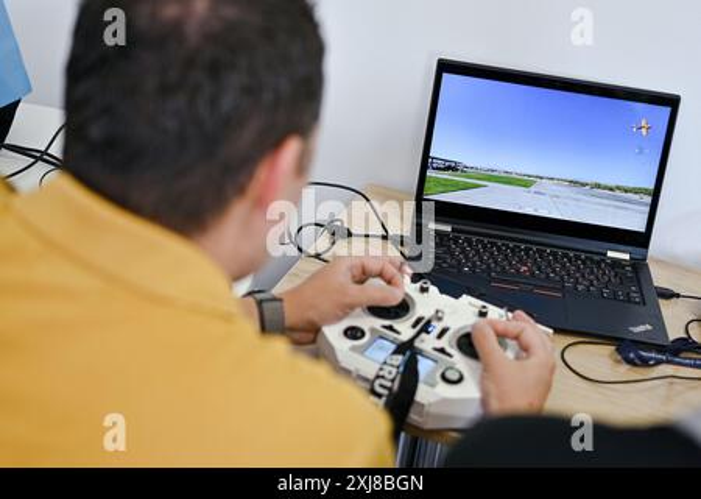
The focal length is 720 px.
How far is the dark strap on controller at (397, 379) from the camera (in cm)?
80.9
